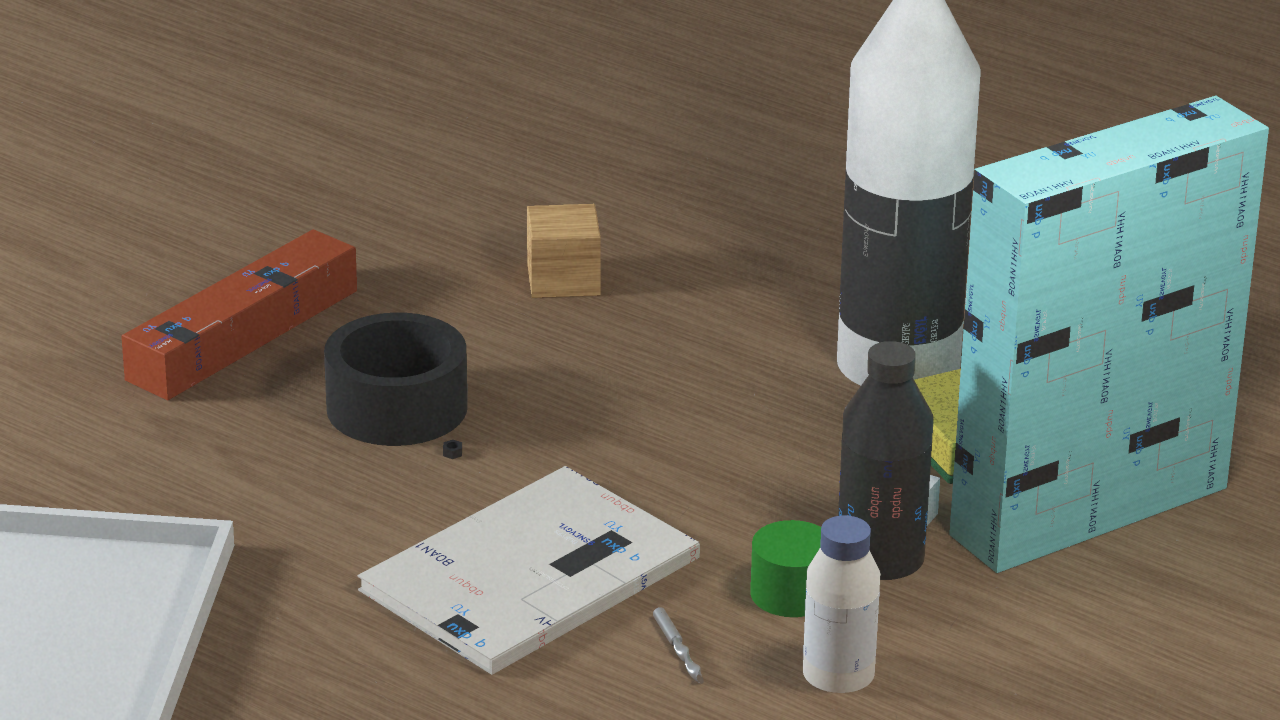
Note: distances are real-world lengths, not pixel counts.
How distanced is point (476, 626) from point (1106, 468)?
42.7 cm

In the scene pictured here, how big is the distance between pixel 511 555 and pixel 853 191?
36.1 centimetres

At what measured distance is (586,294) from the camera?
2.589 meters

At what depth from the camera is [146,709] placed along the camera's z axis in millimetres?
2155

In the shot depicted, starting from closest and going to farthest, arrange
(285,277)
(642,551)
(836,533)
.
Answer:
(836,533), (642,551), (285,277)

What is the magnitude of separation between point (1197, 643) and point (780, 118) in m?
0.748

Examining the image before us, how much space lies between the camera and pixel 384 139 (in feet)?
9.173

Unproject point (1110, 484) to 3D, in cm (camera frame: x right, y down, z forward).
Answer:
(30.8, 8.1, 231.4)

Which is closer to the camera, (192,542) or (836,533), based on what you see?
(836,533)

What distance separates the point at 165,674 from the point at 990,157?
912 mm

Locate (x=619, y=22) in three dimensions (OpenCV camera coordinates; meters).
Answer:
(-0.017, -0.284, 2.980)

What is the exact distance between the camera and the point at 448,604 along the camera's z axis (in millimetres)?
2237

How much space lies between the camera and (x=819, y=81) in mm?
2891

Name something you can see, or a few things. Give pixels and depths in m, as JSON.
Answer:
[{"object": "cube", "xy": [563, 250], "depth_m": 2.568}, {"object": "book", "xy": [528, 568], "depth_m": 2.272}]

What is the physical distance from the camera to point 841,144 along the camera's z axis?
9.178ft

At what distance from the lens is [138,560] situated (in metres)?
2.290

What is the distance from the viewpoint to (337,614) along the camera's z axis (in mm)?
2247

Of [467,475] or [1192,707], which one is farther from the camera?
[467,475]
